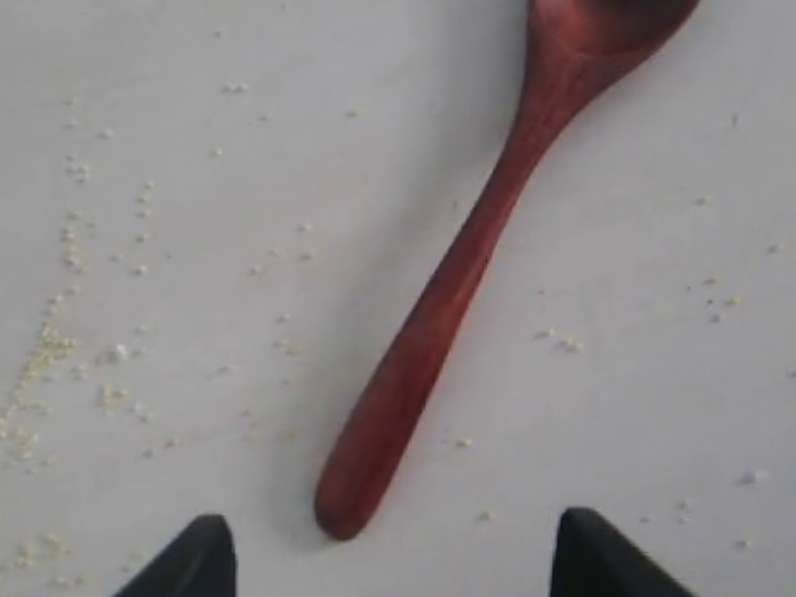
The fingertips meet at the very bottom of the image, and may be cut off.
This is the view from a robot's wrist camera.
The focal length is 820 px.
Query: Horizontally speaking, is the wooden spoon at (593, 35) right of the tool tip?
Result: Yes.
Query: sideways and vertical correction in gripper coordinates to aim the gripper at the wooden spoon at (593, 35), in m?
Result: Right: 0.051 m, then up: 0.074 m.
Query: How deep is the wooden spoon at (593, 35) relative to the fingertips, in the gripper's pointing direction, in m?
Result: ~0.119 m.
